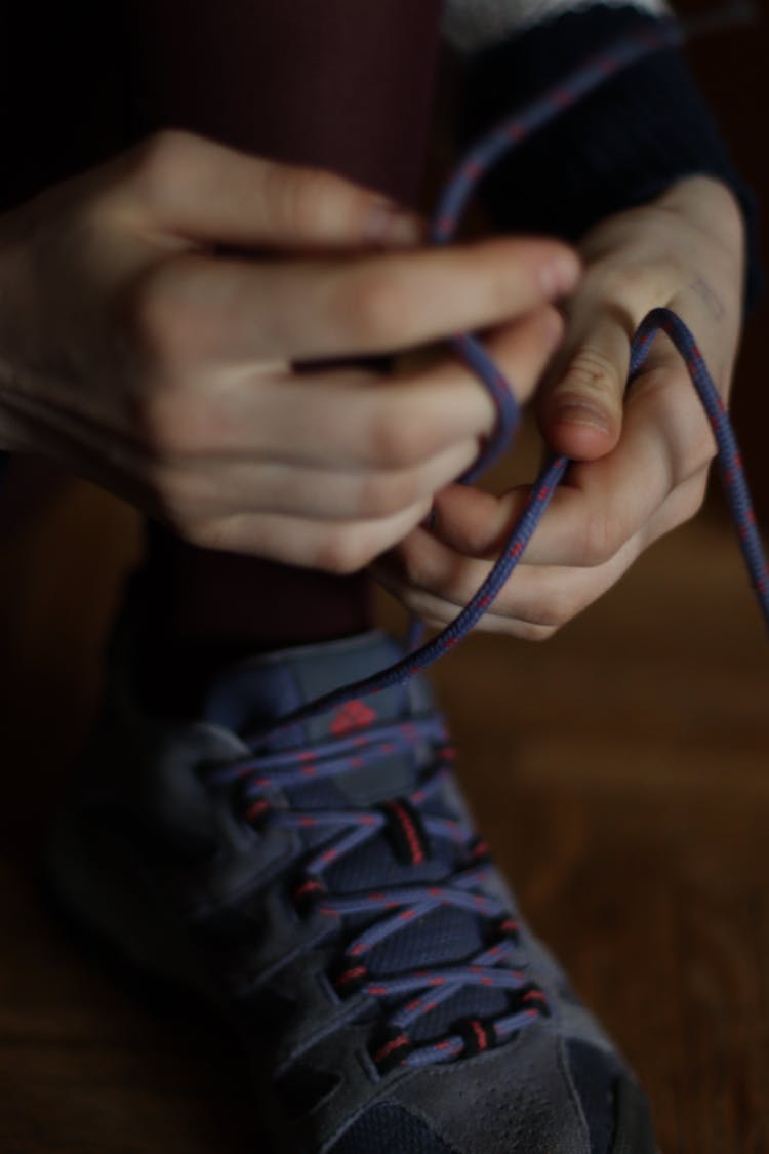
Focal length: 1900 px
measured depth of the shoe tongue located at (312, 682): 56.7cm
